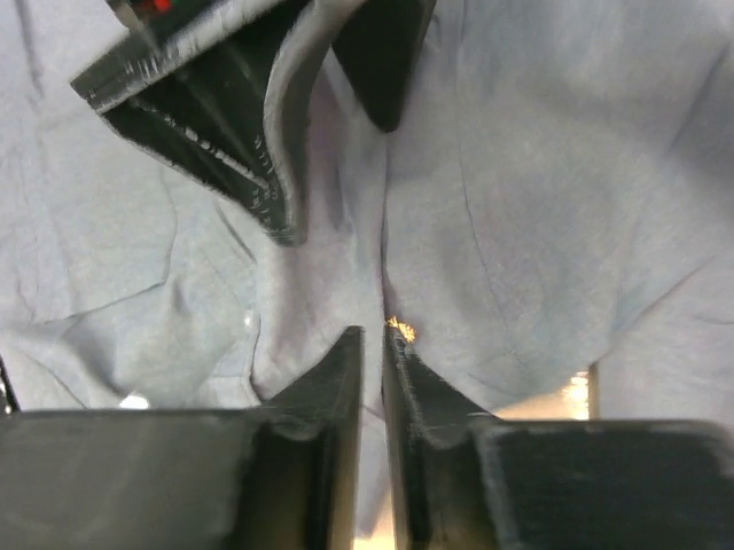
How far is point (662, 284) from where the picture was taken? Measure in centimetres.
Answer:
19.9
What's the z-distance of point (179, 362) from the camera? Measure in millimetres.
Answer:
265
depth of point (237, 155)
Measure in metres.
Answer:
0.137
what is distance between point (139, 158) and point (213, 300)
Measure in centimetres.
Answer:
9.9
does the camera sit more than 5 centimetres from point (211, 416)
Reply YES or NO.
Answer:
NO
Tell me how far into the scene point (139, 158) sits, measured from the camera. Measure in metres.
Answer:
0.271
